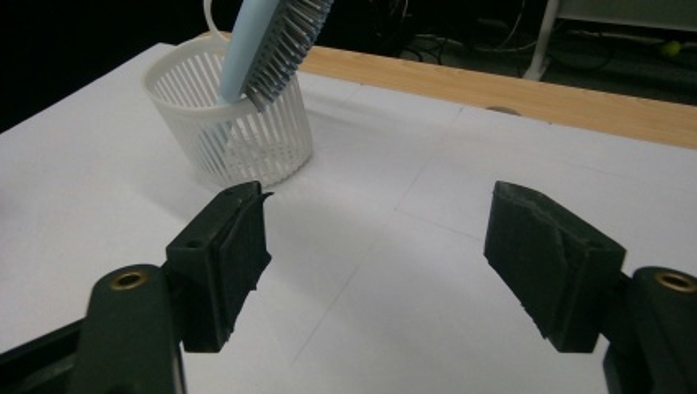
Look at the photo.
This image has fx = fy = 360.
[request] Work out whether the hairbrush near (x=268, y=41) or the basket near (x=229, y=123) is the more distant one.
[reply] I think the basket.
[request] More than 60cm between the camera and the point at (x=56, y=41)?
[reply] yes
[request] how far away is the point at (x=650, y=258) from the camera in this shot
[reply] It's about 22.3cm away.
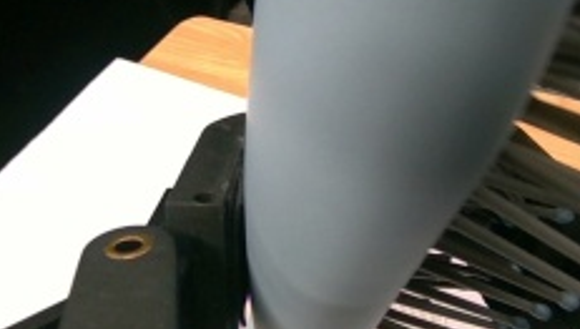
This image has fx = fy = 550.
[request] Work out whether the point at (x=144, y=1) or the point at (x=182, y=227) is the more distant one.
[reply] I think the point at (x=144, y=1).
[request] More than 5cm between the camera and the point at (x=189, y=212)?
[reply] yes
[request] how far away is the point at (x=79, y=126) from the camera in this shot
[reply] It's about 50.1cm away.
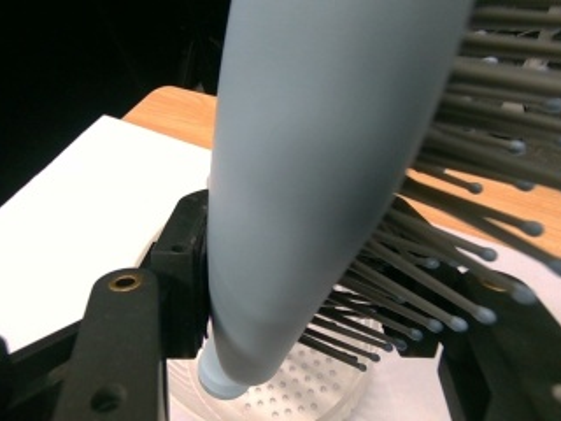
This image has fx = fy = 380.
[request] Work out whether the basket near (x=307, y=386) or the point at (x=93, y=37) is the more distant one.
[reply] I think the point at (x=93, y=37).
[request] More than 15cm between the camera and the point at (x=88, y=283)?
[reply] yes
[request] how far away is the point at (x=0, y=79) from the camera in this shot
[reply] It's about 86.1cm away.
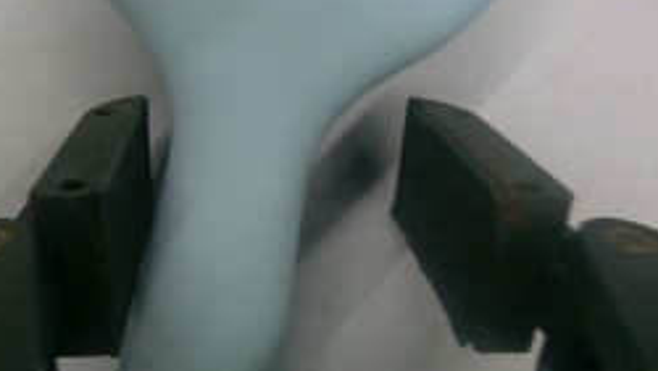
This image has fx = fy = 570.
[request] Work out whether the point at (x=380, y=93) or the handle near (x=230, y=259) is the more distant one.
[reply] I think the point at (x=380, y=93).
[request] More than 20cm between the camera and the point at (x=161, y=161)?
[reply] no
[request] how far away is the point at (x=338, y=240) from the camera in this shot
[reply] It's about 10.9cm away.
